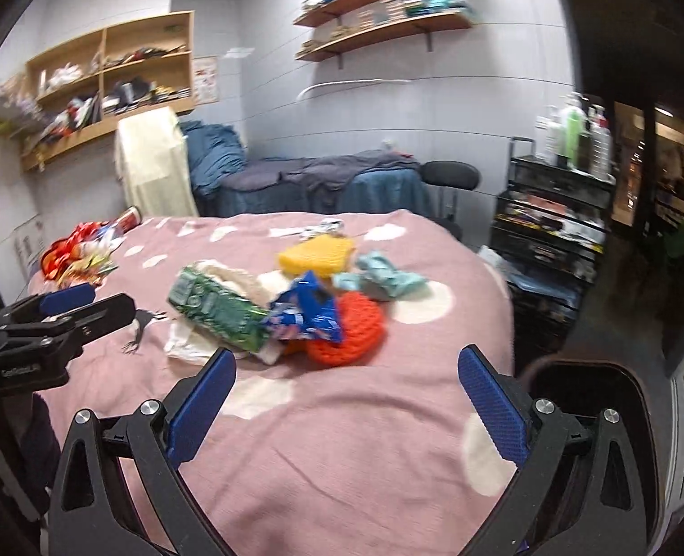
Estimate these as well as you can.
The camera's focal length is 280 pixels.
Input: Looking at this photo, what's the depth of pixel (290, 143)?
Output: 219.9 centimetres
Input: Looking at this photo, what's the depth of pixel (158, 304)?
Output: 35.0 centimetres
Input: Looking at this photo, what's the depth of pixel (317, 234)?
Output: 44.6 centimetres
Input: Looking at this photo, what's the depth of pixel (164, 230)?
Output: 75.6 centimetres
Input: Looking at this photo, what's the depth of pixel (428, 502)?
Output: 11.1 centimetres
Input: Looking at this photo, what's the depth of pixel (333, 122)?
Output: 174.2 centimetres
